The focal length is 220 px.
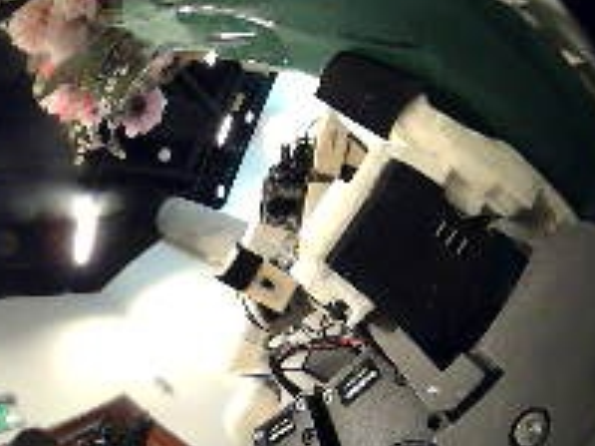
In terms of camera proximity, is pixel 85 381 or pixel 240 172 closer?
pixel 85 381

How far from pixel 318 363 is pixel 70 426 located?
215.0 centimetres

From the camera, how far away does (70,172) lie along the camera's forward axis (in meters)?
1.70

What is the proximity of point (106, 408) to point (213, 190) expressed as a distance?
14.729ft

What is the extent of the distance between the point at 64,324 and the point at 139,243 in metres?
1.91

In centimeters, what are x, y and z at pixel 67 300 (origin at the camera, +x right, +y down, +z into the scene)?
(-245.1, 79.0, 151.0)

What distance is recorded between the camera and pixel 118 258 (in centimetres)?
260.7

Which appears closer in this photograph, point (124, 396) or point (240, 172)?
point (124, 396)

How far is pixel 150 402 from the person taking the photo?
1113 mm

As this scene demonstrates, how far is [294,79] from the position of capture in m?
4.88

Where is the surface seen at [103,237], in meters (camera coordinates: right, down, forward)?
(-2.617, 0.129, 2.339)

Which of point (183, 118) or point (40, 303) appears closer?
point (40, 303)

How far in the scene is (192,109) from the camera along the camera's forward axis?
368.2cm

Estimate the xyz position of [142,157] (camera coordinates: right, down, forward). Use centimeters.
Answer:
(-226.4, -108.5, 284.2)

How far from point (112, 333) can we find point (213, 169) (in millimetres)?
4038

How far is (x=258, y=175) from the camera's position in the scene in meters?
4.76

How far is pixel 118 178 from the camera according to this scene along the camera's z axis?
97.00 inches

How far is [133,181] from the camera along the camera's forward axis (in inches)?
107.76

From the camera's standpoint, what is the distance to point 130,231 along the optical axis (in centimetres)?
280.7

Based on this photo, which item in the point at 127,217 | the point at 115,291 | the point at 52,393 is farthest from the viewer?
the point at 127,217

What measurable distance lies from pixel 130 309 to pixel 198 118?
3.60 meters

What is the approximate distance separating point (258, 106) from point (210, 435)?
19.583ft

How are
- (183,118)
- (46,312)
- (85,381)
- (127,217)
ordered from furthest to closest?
(183,118) > (127,217) > (46,312) > (85,381)
